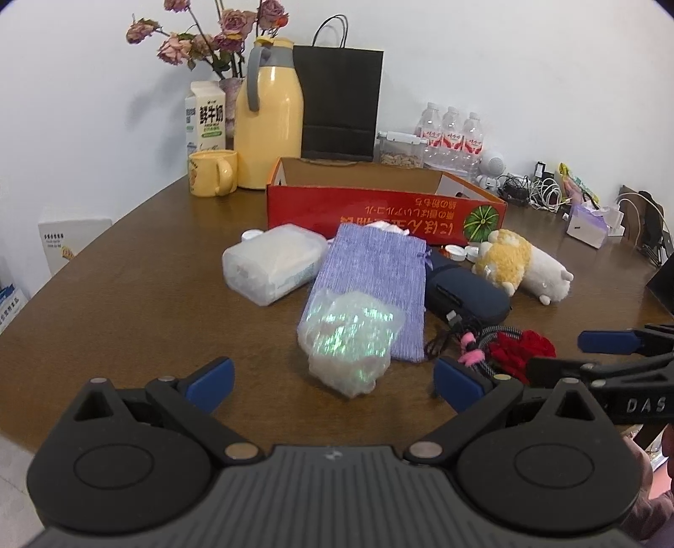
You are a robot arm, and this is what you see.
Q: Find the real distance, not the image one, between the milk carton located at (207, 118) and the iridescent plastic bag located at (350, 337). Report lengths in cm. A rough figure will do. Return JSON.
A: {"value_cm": 63}
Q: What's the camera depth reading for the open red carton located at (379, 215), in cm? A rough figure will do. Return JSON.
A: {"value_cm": 38}
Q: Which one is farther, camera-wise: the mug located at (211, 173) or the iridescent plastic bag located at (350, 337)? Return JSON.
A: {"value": "mug"}
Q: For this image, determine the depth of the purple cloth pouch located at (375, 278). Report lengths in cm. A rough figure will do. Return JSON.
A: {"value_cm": 28}
